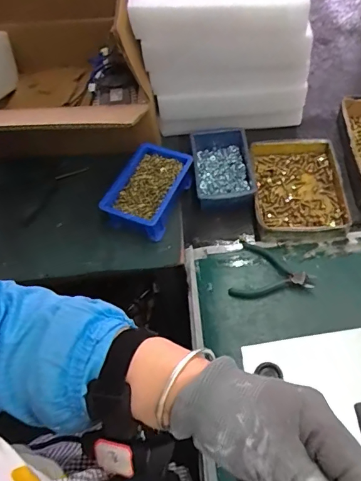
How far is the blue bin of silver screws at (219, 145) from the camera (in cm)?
71.1
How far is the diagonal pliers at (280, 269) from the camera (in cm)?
61.0
